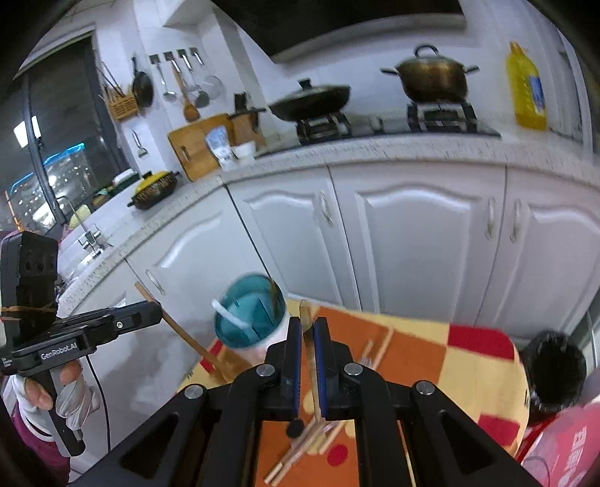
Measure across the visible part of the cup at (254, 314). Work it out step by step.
Physical span ≈ 11.9 cm
Edges: (225, 345), (280, 289)
Apparent span = √((280 - 225)² + (345 - 289)²) = 78 px
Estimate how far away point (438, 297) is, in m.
0.64
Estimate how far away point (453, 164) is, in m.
0.38
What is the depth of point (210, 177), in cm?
80.2
